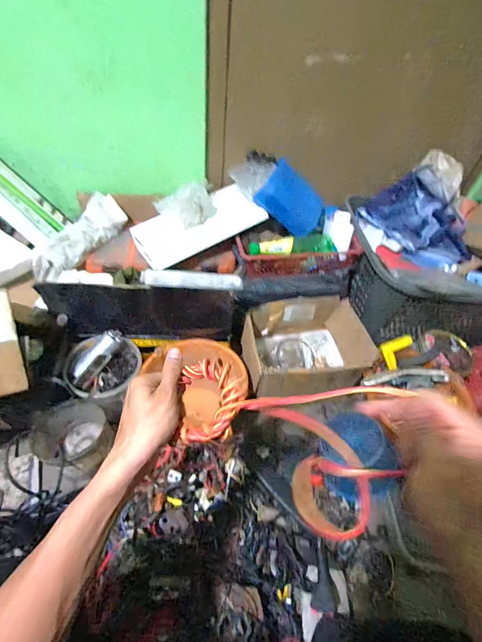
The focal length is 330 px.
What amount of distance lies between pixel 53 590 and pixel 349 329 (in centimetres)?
78.4

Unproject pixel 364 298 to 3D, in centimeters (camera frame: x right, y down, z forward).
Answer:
(35.3, -6.3, 94.6)

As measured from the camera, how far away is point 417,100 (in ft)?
2.881

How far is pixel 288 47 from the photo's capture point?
75.9 centimetres

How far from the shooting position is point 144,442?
1.058 feet

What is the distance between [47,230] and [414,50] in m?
1.005

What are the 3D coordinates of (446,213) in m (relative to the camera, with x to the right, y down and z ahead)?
(0.594, -0.311, 0.958)

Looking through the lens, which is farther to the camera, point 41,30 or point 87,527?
point 41,30

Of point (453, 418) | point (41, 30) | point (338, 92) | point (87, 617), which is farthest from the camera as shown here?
point (338, 92)

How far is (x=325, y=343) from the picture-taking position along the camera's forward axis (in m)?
0.973

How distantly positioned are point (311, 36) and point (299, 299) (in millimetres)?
607

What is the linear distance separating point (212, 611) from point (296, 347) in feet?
2.011

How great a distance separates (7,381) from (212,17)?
2.717 feet

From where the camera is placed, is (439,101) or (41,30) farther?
(439,101)

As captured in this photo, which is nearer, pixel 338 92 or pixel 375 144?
pixel 338 92

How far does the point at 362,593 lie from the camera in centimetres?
66.2

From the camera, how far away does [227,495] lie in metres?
0.722

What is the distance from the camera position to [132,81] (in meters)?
0.775

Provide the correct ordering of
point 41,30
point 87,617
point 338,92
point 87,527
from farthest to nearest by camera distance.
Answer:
point 338,92 → point 41,30 → point 87,617 → point 87,527

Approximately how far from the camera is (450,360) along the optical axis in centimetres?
90.3

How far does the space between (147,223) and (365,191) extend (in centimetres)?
65.8

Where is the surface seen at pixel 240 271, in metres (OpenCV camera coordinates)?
(-0.003, -0.139, 0.936)

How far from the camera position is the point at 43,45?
713 millimetres
